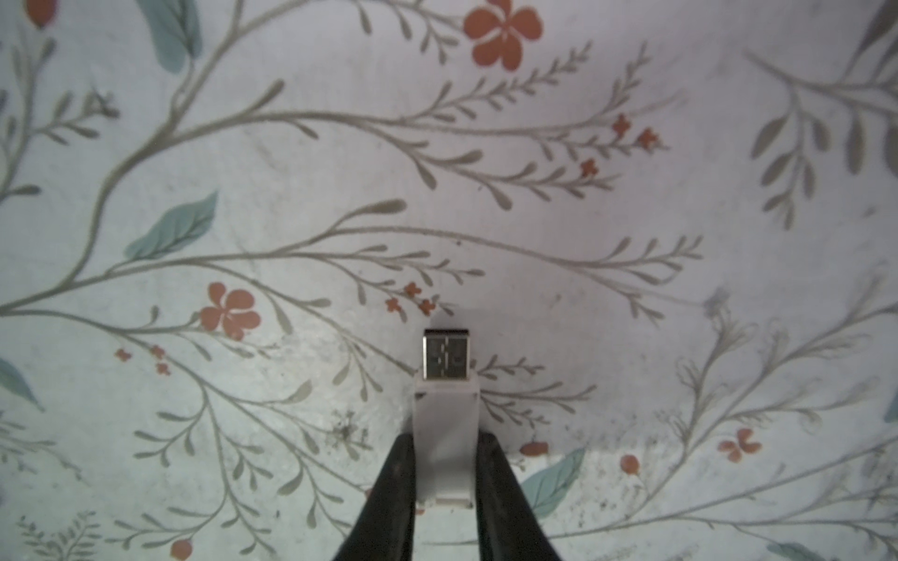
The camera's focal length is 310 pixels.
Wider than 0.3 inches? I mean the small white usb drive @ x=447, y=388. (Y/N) Y
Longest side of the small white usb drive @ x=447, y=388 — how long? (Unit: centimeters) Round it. 5 centimeters end to end.
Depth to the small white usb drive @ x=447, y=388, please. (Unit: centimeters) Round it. Its depth is about 8 centimeters.
